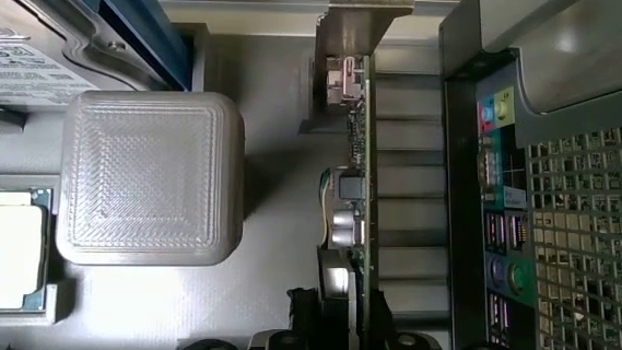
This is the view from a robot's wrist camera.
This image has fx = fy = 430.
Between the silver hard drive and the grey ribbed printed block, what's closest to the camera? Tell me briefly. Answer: The grey ribbed printed block is closer.
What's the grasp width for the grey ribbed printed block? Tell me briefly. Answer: 1.1 inches wide.
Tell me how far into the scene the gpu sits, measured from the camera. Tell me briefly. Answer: About 4.9 inches from the camera.
